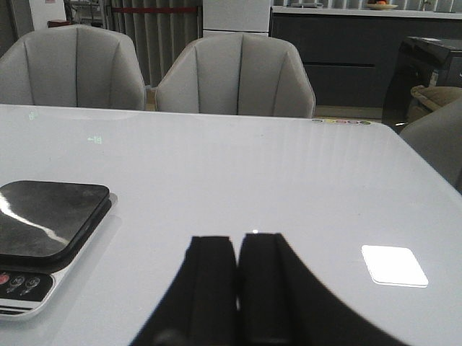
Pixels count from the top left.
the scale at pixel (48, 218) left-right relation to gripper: Left
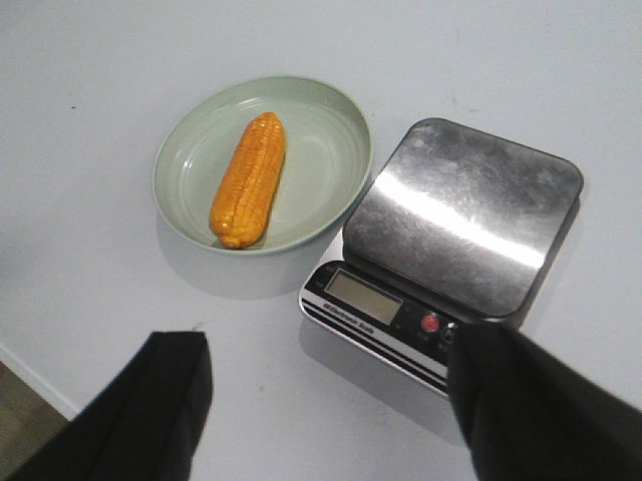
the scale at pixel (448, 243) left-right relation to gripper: Right
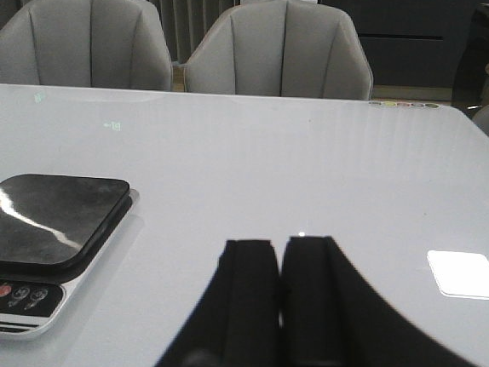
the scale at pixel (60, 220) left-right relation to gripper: Left
